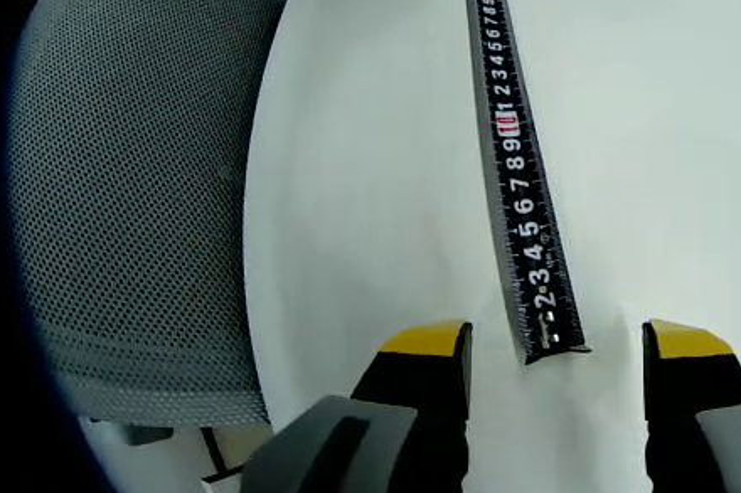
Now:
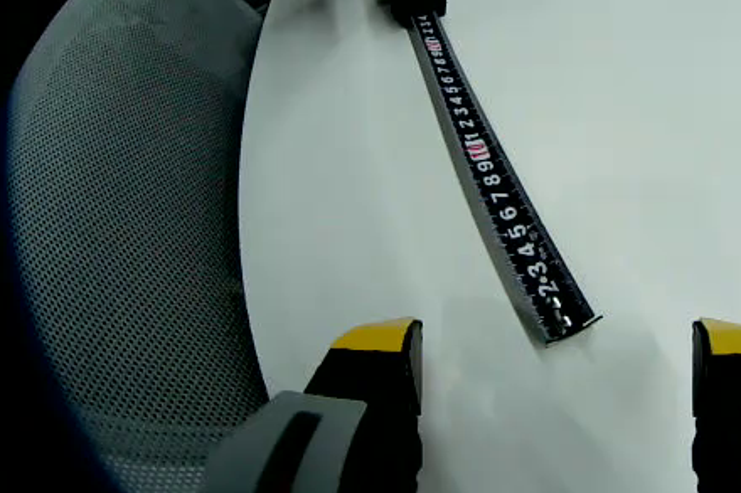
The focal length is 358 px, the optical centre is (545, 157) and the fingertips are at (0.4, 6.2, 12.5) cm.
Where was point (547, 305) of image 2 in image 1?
[539, 319]
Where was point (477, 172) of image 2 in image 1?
[500, 150]
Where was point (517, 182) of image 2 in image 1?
[542, 173]
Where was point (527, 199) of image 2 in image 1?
[548, 195]
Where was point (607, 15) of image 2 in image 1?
out of view
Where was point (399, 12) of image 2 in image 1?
out of view
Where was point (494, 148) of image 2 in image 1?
[526, 126]
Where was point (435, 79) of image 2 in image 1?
[479, 31]
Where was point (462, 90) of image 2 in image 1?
[506, 48]
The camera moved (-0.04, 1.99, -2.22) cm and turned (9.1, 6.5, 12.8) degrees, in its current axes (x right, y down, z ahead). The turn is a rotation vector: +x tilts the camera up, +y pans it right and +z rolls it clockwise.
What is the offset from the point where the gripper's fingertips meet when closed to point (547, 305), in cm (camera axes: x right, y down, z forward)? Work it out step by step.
Match in image 1: (539, 319)
Lens distortion: small
Without the rotation = (539, 319) rotated by (-9.1, -6.5, -12.8) degrees = (542, 395)
Disparity in y = 395 - 305 = 90 px
Pixels from centre = 395 - 157 = 238 px
Depth = (focal length * move down - pixels from centre * move ahead) / disparity = (358 * 1.99 - 238 * (-2.22)) / 90 = (712.42 - (-528.36)) / 90 = 1240.78 / 90 = 13.8 cm
Right of the camera: about 0.1 cm
Down from the camera: about 6.1 cm
Offset = (right, down, depth) - fingertips = (0.1, 6.1, 13.8) - (0.4, 6.2, 12.5) = (-0.3, -0.1, 1.3) cm
Would closing now pinch that exact spot? maybe
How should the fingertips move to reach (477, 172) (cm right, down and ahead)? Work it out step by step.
Match in image 1: (500, 150)
Lens distortion: small
Without the rotation = (500, 150) rotated by (-9.1, -6.5, -12.8) degrees = (463, 222)
Disparity in y = 222 - 172 = 50 px
Pixels from centre = 222 - 157 = 65 px
Depth = (focal length * move down - pixels from centre * move ahead) / disparity = (358 * 1.99 - 65 * (-2.22)) / 50 = (712.42 - (-144.3)) / 50 = 856.72 / 50 = 17.1 cm
Right of the camera = (x - centre x) * depth / focal length = (477 - 545) * 17.1 / 358 = -3.2 cm
Down from the camera = (y - centre y) * depth / focal length = (172 - 157) * 17.1 / 358 = 0.7 cm
Offset = (right, down, depth) - fingertips = (-3.2, 0.7, 17.1) - (0.4, 6.2, 12.5) = (-3.6, -5.5, 4.6) cm
Would closing now pinch that exact spot? no
